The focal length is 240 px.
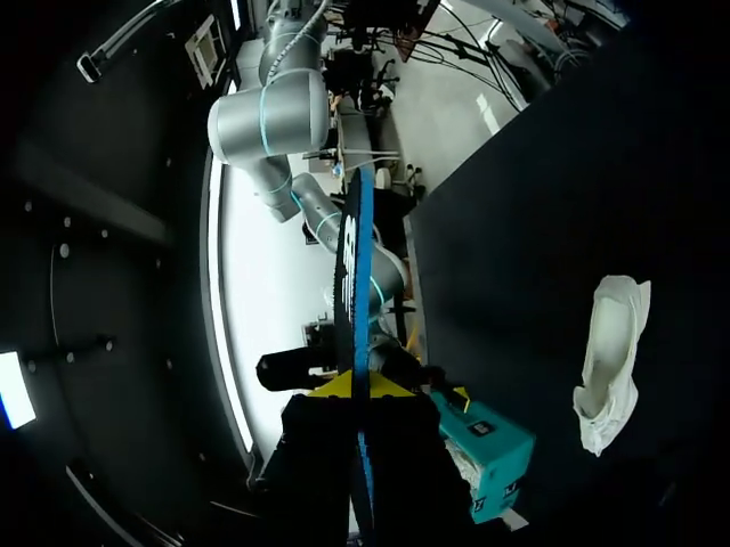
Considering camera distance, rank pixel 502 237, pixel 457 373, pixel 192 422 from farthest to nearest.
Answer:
pixel 192 422 → pixel 457 373 → pixel 502 237

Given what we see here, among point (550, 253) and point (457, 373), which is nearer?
point (550, 253)

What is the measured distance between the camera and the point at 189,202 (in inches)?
101.11

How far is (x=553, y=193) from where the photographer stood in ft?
1.014

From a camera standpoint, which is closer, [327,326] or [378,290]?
[378,290]

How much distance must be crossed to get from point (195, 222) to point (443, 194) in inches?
124.97

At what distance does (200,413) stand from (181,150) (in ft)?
12.551

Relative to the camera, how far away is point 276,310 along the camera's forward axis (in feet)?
10.075

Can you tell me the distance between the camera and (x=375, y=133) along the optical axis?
349.9 centimetres

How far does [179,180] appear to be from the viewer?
2.503 meters

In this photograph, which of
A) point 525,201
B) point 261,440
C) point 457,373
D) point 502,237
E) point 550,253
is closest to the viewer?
point 550,253

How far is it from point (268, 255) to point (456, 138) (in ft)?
8.731

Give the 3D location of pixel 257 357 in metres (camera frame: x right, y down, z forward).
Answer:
(-1.467, 1.079, 2.989)

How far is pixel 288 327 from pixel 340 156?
92.21 inches

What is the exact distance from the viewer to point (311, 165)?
3.185 m

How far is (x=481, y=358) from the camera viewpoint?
23.01 inches

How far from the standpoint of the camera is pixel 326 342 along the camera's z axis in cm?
275.1

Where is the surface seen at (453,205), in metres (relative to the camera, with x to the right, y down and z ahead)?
(0.265, -0.216, 0.651)

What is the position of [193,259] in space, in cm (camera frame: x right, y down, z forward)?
(-221.2, -26.2, 257.1)

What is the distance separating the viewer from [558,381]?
32.0 cm

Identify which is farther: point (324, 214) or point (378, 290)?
point (324, 214)

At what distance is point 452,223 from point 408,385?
521 mm

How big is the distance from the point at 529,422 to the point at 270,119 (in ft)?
2.475
